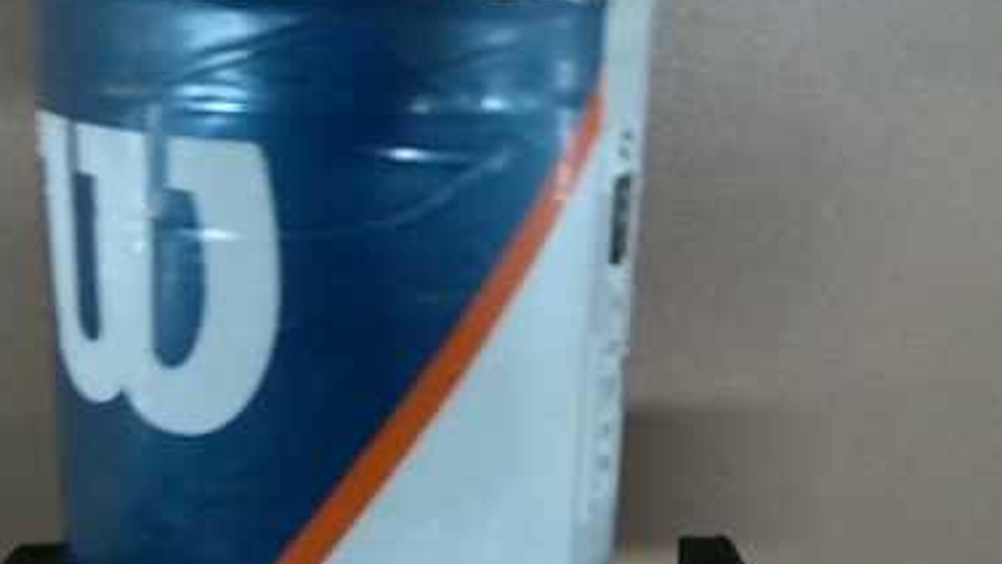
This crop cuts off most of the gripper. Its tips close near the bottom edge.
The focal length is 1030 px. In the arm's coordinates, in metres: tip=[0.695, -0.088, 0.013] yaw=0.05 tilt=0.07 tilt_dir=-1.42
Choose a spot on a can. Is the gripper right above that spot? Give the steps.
Can: pixel (346, 339)
Where the gripper would land: (377, 557)
Offset right in the image ≈ 0.001 m
Offset up in the image ≈ 0.054 m
Image right, in the arm's axes = (cos(yaw), sin(yaw)) = (cos(0.05), sin(0.05)) = (0.999, 0.050)
Image up, in the arm's axes = (-sin(yaw), cos(yaw)) = (-0.050, 0.999)
Move = offset right × image right + offset up × image up = 0.001 × (0.999, 0.050) + 0.054 × (-0.050, 0.999) = (-0.002, 0.054) m
New position = tip + move = (0.695, -0.088) + (-0.002, 0.054) = (0.693, -0.034) m
Distance to move = √((-0.002)² + 0.054²) = 0.054 m
Lined up (within 0.02 m)? 0.054 ≥ 0.02, so no
